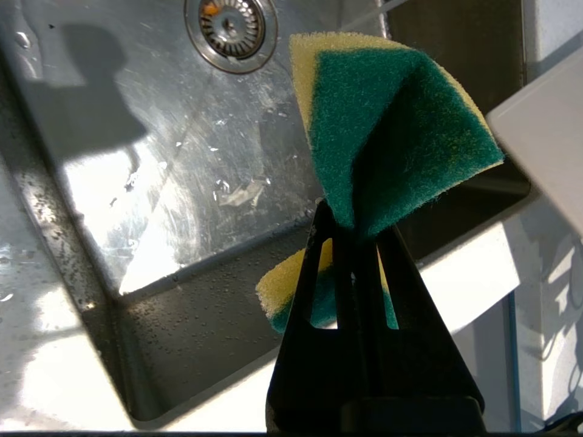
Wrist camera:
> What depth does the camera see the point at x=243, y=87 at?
Its depth is about 49.5 cm.
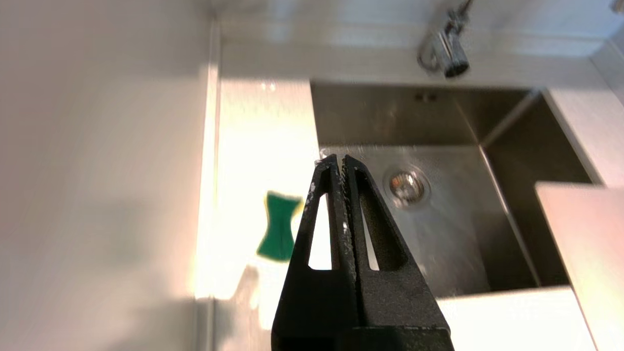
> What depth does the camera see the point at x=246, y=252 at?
Its depth is about 39.1 cm.
